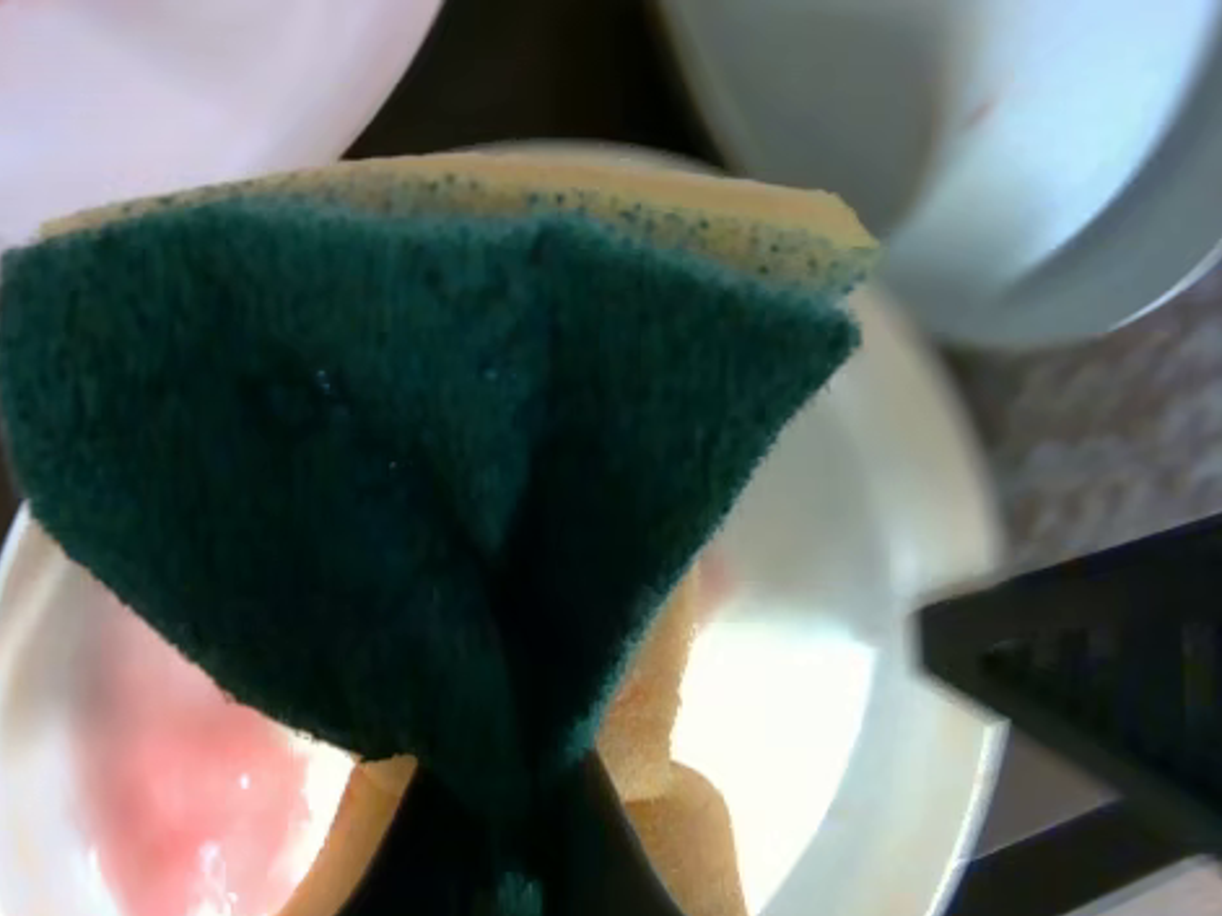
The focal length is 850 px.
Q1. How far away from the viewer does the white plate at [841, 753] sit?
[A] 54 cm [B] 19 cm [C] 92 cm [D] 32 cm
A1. [B]

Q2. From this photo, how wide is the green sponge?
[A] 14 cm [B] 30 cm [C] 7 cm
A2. [C]

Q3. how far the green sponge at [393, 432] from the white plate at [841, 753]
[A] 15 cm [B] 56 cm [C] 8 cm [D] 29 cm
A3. [A]

